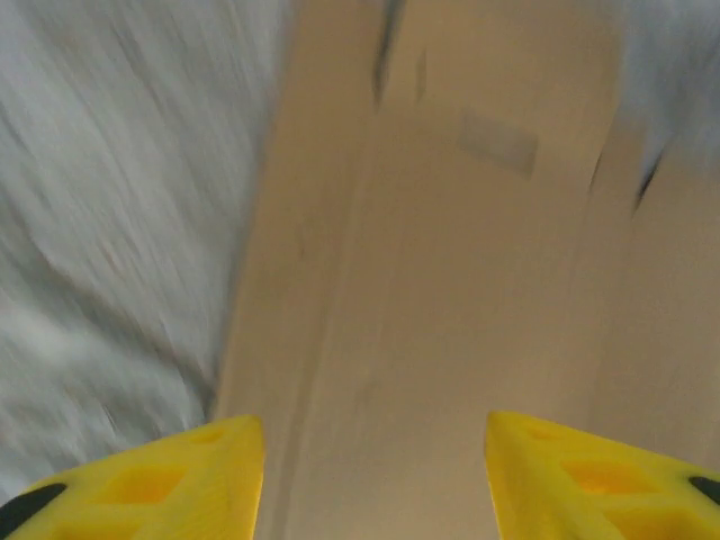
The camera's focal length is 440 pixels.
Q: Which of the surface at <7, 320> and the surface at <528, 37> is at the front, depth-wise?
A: surface at <7, 320>
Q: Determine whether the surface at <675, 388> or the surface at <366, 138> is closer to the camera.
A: surface at <366, 138>
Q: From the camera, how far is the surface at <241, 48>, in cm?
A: 19.1
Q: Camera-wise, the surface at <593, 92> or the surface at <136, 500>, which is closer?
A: surface at <136, 500>
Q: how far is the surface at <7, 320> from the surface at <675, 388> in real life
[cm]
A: 44.4
